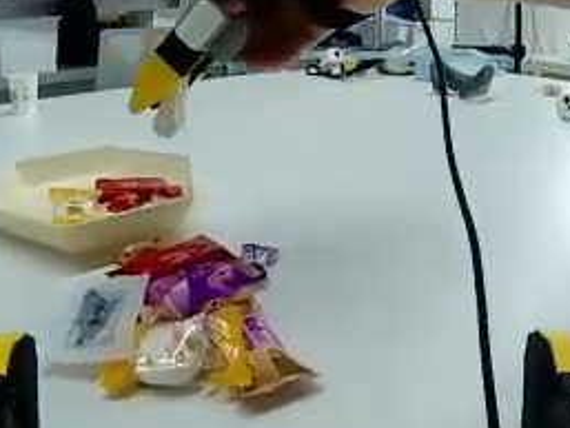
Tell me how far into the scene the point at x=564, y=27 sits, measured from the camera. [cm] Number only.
346.7
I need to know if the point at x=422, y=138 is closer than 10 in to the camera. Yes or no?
No
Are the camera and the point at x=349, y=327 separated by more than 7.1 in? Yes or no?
Yes
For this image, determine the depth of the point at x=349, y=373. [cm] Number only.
22.8
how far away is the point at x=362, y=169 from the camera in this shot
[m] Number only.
0.541
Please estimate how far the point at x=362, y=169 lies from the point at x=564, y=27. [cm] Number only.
412.8
